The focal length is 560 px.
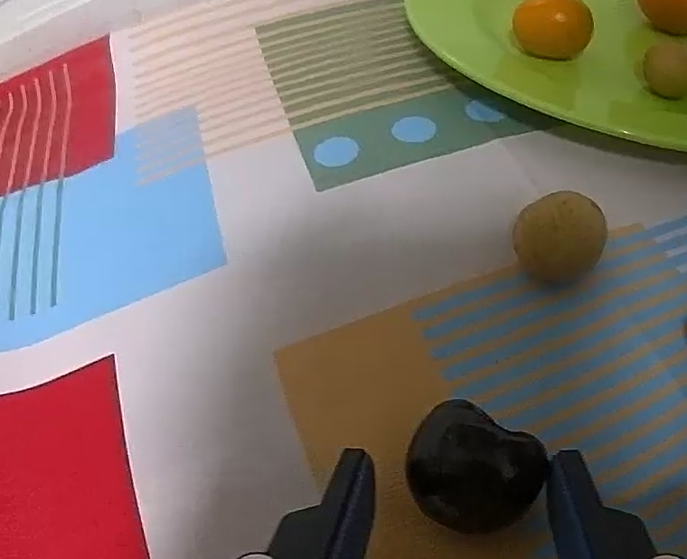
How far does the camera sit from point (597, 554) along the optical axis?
7.3 cm

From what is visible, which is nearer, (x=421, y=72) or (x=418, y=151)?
(x=418, y=151)

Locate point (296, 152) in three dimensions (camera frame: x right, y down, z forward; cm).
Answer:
(-1.9, -4.8, 20.9)

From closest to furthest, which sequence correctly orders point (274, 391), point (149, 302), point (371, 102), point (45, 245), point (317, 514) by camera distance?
point (317, 514) < point (274, 391) < point (149, 302) < point (45, 245) < point (371, 102)

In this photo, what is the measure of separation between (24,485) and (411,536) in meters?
0.115

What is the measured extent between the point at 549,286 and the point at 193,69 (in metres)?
0.203

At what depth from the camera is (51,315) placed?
0.178 metres

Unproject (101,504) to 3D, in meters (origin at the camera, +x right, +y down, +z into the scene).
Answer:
(-0.070, 0.059, 0.135)

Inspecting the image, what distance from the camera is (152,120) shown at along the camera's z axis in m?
0.238

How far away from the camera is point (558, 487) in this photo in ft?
0.320

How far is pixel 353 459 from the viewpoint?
0.113 m

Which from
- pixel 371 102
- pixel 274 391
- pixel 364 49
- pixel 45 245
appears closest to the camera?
pixel 274 391

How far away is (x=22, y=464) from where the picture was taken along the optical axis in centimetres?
14.3

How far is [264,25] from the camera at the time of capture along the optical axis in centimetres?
27.1

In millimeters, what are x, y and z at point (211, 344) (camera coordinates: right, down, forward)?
(-40, 18, 162)

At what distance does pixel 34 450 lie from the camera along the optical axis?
146 mm

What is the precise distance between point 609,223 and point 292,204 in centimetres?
10.8

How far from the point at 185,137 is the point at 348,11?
11.5cm

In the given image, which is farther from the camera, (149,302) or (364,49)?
(364,49)

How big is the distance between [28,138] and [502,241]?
0.753ft

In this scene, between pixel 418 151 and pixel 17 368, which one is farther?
pixel 418 151

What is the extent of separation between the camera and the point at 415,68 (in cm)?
23.5

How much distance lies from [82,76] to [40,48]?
1.64 inches
